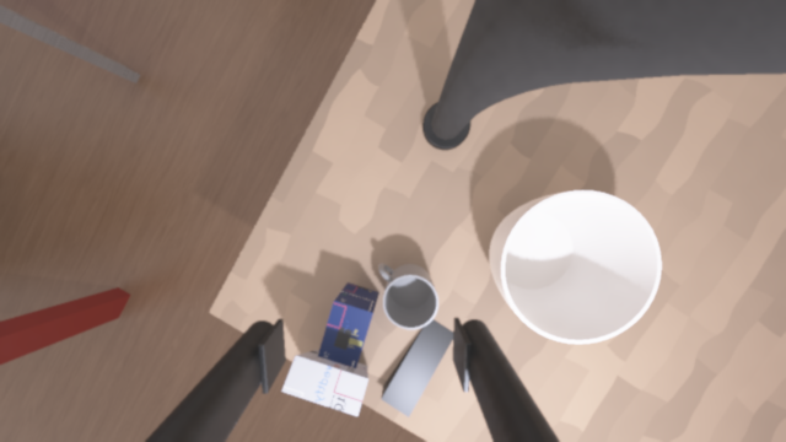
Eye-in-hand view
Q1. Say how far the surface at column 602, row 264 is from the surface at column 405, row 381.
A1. 42 cm.

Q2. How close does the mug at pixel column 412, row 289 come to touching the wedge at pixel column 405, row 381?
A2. 3 cm.

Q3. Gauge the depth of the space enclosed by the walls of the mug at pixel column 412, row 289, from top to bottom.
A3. 9 cm.

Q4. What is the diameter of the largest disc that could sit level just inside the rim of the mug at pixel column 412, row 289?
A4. 9 cm.

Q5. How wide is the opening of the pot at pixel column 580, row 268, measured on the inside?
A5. 21 cm.

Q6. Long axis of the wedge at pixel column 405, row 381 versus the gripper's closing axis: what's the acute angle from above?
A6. 57 degrees.

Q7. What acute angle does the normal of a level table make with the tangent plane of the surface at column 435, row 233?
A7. 90 degrees.

